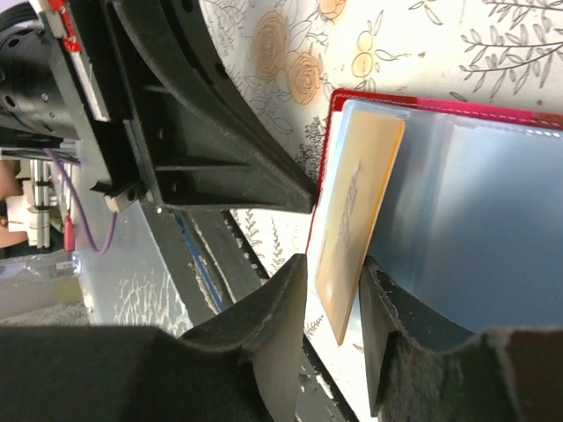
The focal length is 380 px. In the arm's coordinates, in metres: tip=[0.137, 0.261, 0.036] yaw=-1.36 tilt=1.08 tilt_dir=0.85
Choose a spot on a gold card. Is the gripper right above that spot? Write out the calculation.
Gold card: pixel (354, 184)
Going straight down, the gripper lands at: (381, 252)
Gap right in the picture ~ -0.002 m
Gap up in the picture ~ 0.030 m
Picture right, in the arm's axes = (cos(yaw), sin(yaw)) = (cos(-1.36), sin(-1.36)) = (0.209, -0.978)
Picture up, in the arm's axes = (-sin(yaw), cos(yaw)) = (0.978, 0.209)
Move = gap right * picture right + gap up * picture up = -0.002 * (0.209, -0.978) + 0.030 * (0.978, 0.209) = (0.029, 0.008) m
Target = tip + move = (0.137, 0.261) + (0.029, 0.008) = (0.166, 0.269) m
Length of the move = sqrt(0.029**2 + 0.008**2) = 0.030 m
Lined up (within 0.02 m)? 0.030 >= 0.02, so no
